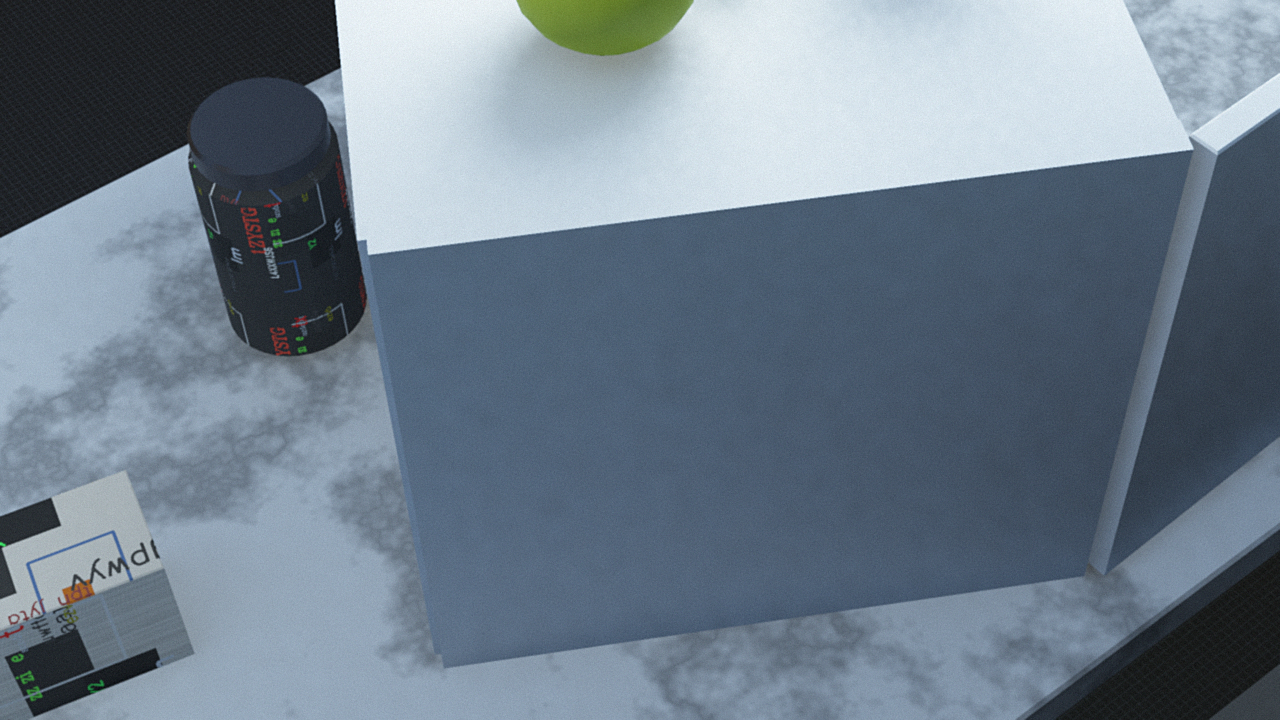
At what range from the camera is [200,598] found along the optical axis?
1.011 m

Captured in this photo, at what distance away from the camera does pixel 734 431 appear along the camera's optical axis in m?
0.876

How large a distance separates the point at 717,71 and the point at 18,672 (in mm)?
423

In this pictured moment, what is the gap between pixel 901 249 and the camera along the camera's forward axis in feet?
2.634

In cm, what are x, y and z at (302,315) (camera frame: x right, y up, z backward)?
(-17.6, 2.3, -107.8)

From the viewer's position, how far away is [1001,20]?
834 millimetres

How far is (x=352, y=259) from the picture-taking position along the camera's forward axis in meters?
1.084

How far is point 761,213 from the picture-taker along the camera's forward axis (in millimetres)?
775

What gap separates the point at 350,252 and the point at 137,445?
0.487ft

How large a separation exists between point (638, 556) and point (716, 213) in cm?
22.0

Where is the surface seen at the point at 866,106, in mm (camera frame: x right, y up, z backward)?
(88, 98, -804)

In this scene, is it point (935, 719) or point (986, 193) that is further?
point (935, 719)

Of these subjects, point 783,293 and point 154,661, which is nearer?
point 783,293

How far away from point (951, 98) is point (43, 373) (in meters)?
0.543

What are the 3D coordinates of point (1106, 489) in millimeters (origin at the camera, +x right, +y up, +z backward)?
(215, -60, -953)

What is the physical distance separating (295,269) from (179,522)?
140 mm

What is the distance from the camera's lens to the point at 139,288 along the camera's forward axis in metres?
1.142

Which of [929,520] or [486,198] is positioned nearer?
[486,198]

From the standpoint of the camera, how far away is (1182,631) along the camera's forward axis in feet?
6.835

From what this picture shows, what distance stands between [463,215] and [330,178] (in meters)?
0.276

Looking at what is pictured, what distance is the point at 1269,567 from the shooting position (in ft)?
6.987
